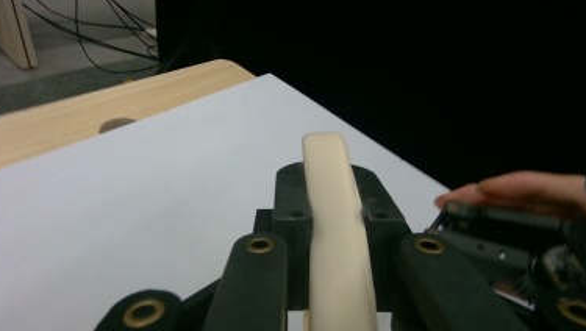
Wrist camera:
Say which is nearer to the lens: the surface at [188, 63] or the case at [332, 239].
A) the surface at [188, 63] B) the case at [332, 239]
-> B) the case at [332, 239]
Looking at this photo, what's the depth of the surface at [311, 270]?
A) 8 cm B) 5 cm C) 11 cm D) 16 cm
-> A) 8 cm
The case at [332, 239] is how far from the surface at [263, 108]?
A) 160 cm B) 21 cm C) 81 cm D) 41 cm
-> D) 41 cm
How distant is the surface at [311, 270] from the surface at [303, 197]?
A) 2 cm B) 6 cm C) 4 cm
-> A) 2 cm
Who's farther from the camera here, the surface at [303, 197] or the surface at [100, 53]?
A) the surface at [100, 53] B) the surface at [303, 197]
-> A) the surface at [100, 53]
Give me the direct distance from the surface at [368, 94] to the surface at [100, 53].
A) 273 cm B) 565 cm C) 132 cm D) 1168 cm
-> C) 132 cm
Could you check which is nearer to the camera, the surface at [368, 94] or the surface at [263, 108]?
A) the surface at [263, 108] B) the surface at [368, 94]
-> A) the surface at [263, 108]
